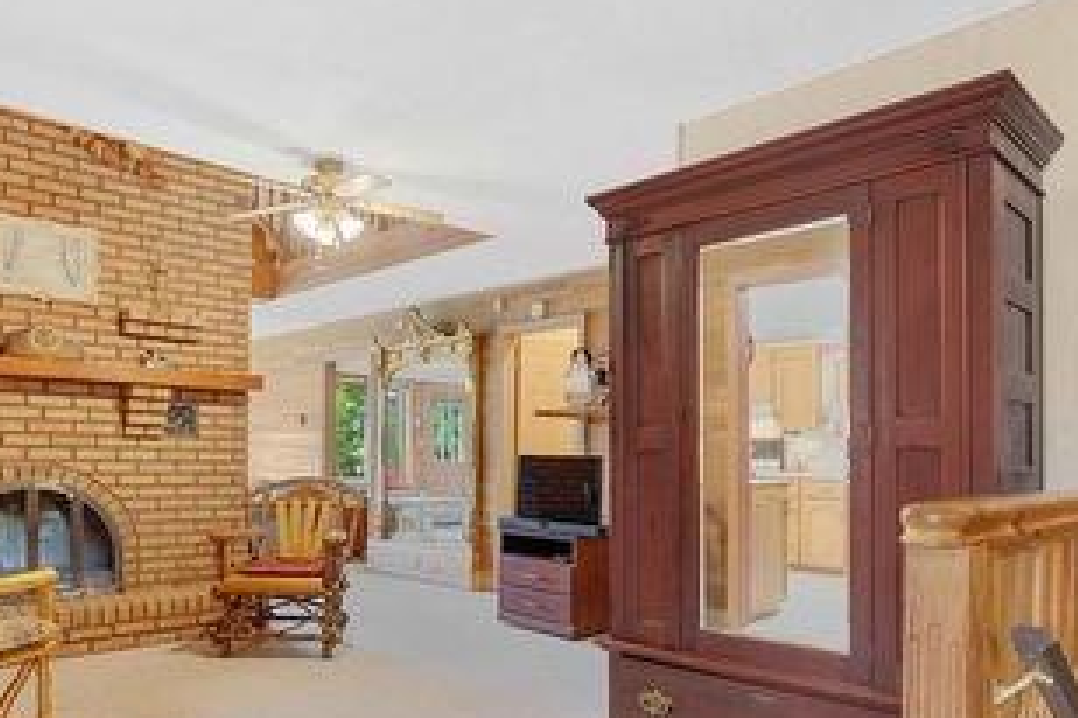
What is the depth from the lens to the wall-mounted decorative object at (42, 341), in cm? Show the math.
Opposite edges: (1, 344), (84, 346)
True size parallel to the image plane ≈ 39.3 cm
Size in the image = sqrt((84 - 1)^2 + (346 - 344)^2) = 83 px
Focal length ≈ 850 px
Distance from the camera = focal length * true size / size in the image = 850 * 39.3 / 83 = 402.5 cm
